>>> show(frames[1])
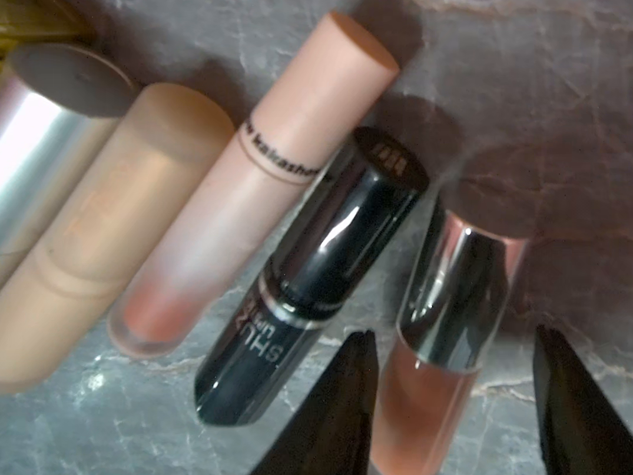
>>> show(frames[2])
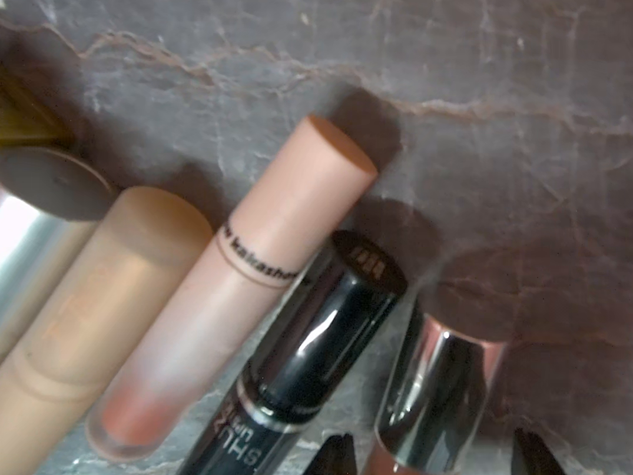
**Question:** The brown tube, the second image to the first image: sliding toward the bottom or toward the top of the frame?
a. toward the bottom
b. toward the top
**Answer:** b.

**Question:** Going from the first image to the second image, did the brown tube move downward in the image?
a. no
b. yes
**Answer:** b.

